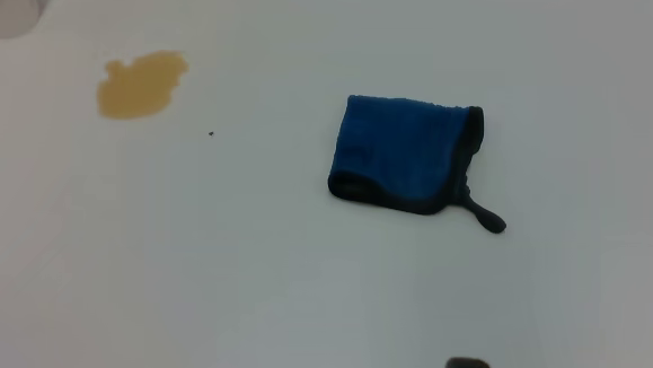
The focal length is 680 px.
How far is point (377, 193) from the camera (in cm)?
54.4
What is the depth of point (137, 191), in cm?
55.5
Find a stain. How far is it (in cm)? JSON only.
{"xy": [141, 85], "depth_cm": 61.4}
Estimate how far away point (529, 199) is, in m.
0.552
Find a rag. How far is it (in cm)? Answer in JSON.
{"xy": [406, 156], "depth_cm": 55.7}
